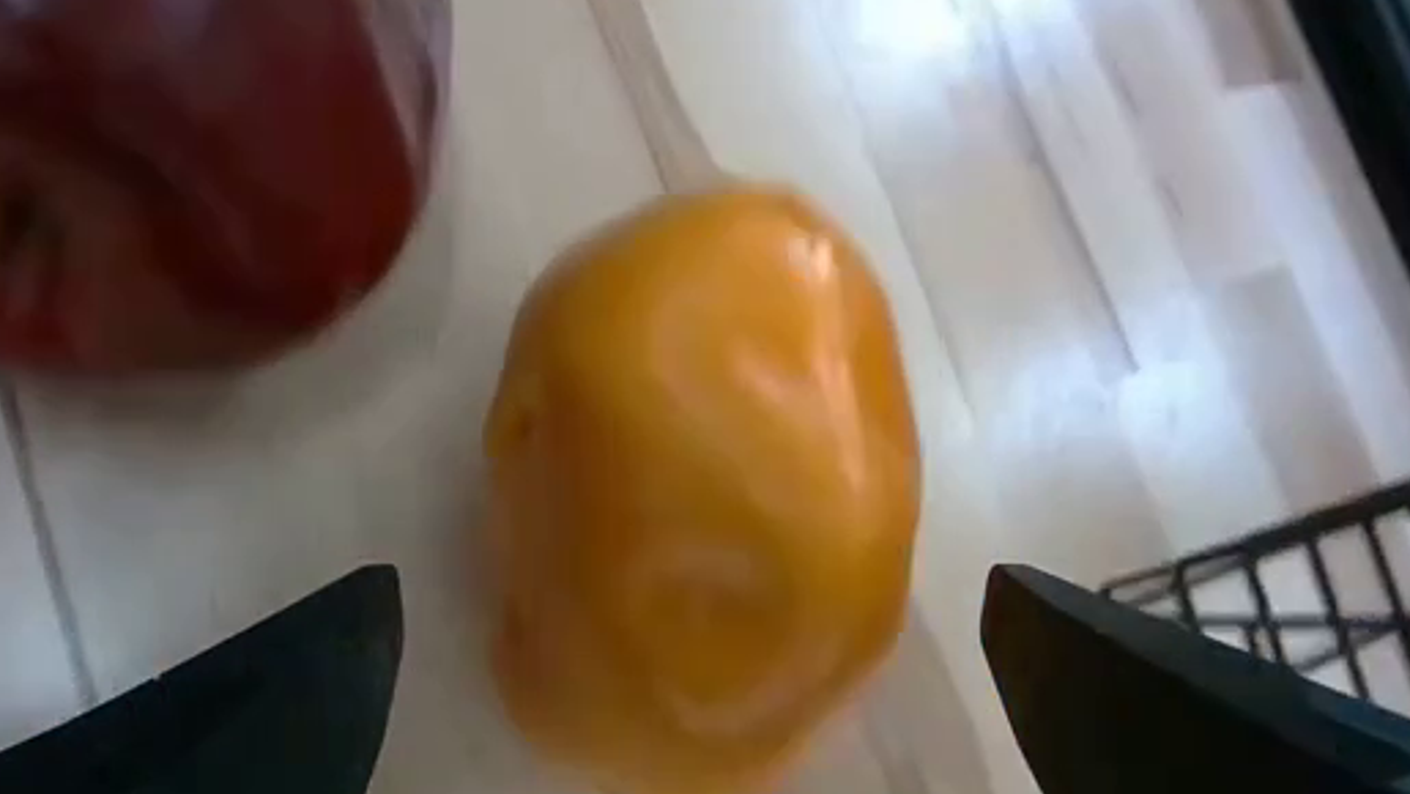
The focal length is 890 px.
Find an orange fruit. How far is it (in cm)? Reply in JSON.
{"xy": [699, 436], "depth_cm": 10.3}
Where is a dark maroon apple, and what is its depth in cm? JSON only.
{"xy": [97, 165], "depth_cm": 8.6}
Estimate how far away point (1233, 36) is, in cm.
26.3
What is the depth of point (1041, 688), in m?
0.094
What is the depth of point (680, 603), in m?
0.102
